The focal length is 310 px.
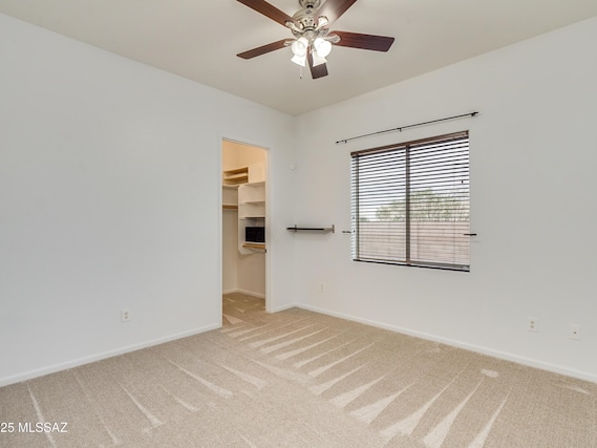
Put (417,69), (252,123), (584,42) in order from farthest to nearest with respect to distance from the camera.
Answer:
(252,123)
(417,69)
(584,42)

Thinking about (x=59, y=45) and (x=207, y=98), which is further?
(x=207, y=98)

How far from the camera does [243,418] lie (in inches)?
77.1

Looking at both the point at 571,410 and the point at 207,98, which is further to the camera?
the point at 207,98

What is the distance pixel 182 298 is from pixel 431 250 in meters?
2.71

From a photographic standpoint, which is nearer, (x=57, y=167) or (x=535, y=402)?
(x=535, y=402)

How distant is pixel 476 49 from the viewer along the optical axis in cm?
274

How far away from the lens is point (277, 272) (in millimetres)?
4369

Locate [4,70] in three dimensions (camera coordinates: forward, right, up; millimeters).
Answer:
(2448, -2216, 1160)

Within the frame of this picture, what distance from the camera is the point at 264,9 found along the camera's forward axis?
184cm

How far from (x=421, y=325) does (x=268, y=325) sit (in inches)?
68.3

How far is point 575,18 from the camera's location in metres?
2.29

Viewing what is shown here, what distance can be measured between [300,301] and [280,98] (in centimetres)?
279

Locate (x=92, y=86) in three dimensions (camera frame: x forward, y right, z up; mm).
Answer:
(2833, -1815, 1219)

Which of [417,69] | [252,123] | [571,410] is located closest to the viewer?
[571,410]

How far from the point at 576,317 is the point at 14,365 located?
4372mm

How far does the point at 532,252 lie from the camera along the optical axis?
2560 millimetres

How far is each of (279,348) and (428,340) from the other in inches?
60.6

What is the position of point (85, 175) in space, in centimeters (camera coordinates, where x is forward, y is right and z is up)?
(279, -185, 42)

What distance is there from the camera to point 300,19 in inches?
80.0

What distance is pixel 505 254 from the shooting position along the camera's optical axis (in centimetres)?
270

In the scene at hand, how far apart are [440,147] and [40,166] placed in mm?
3576

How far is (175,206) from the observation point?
11.0ft
